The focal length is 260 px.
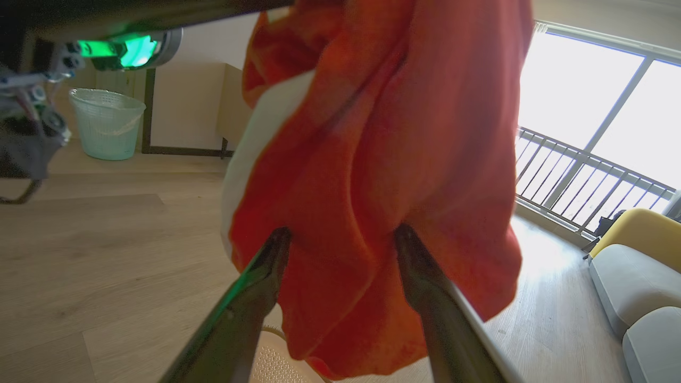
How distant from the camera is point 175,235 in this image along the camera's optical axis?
0.85 meters

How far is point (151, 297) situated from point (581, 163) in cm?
384.3

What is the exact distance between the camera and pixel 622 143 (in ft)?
8.54

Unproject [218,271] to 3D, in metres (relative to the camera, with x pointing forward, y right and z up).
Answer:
(0.790, -0.363, -0.238)

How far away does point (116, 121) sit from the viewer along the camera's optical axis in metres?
1.05

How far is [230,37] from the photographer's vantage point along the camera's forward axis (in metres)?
1.28

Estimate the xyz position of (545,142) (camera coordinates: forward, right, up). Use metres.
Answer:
(3.006, 2.371, 0.579)

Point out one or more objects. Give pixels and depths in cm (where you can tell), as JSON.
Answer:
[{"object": "hanging cloth", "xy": [373, 159]}, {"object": "balcony window", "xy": [585, 117]}, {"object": "pale green waste bin", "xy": [106, 123], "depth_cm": 103.9}]

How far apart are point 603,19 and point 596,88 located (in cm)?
66.7

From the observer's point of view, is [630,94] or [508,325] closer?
[508,325]

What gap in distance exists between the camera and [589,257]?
221.0 cm

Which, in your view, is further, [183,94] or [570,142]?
[570,142]

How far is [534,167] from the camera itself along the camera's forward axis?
3097 mm

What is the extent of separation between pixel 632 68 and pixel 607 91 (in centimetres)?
27.8

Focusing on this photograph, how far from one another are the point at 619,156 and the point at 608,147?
0.445 ft

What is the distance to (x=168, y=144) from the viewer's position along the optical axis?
1.34 metres

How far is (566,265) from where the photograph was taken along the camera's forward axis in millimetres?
2023

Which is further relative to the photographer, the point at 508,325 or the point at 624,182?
the point at 624,182
